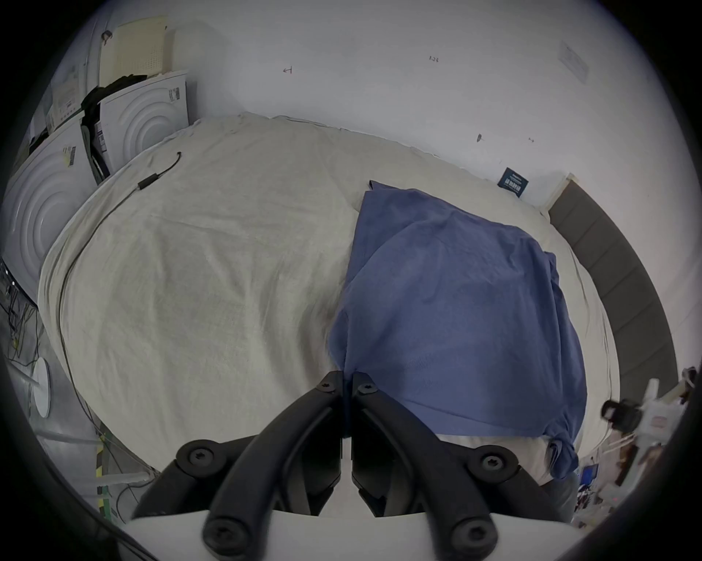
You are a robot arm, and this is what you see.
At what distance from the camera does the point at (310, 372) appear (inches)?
about 7.8 in
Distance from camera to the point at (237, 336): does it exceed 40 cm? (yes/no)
no
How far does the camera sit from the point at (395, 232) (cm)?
about 33.3 cm
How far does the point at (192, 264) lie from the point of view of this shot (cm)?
about 23.5 cm
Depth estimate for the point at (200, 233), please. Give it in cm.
about 26.7 cm
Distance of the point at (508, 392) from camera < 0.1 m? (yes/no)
no
